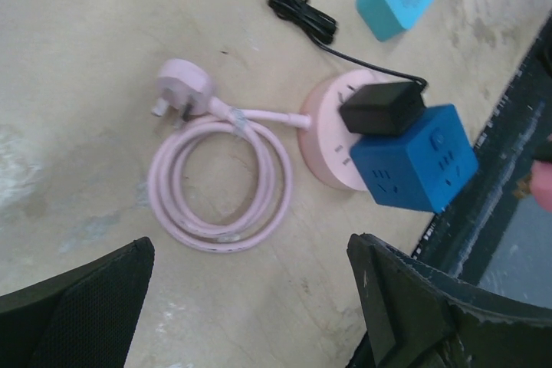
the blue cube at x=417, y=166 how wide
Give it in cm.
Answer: 7.9 cm
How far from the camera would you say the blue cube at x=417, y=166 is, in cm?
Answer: 21.9 cm
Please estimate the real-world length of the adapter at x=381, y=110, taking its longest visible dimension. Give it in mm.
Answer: 60 mm
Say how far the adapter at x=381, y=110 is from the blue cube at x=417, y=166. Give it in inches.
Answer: 1.8 in
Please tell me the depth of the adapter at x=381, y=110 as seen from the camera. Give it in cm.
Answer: 22.2 cm
